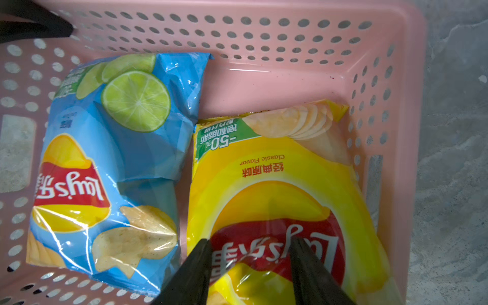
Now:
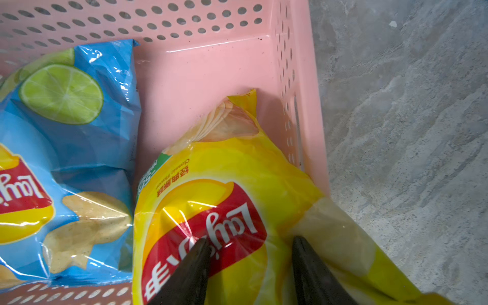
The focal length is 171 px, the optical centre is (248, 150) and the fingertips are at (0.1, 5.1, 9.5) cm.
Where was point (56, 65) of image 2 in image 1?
[137, 72]
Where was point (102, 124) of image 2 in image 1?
[164, 133]
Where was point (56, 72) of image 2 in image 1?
[136, 78]
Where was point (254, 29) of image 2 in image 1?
[330, 68]
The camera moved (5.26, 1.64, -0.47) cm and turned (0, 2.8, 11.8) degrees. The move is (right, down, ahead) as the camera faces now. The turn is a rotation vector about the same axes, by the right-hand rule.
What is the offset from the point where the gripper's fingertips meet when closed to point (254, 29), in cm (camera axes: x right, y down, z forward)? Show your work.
Match in image 1: (330, 68)
Lens distortion: small
With the camera's turn undone = (330, 68) rotated by (0, -2.8, -11.8) degrees = (302, 56)
Shift in x = 302 - 254 = 48 px
Pixels from centre = 302 - 248 = 54 px
Depth = (focal length · move right - pixels from centre · move ahead) / shift = (171 · 5.26 - 54 · (-0.47)) / 48 = (899.46 - (-25.38)) / 48 = 924.84 / 48 = 19.3 cm
Right of the camera ≈ 0.7 cm
Down from the camera ≈ -12.8 cm
From the fingertips = (right, down, depth) - fingertips = (0.7, -12.8, 19.3) - (0.1, 5.1, 9.5) = (0.6, -17.9, 9.8) cm
Between the fingers? no
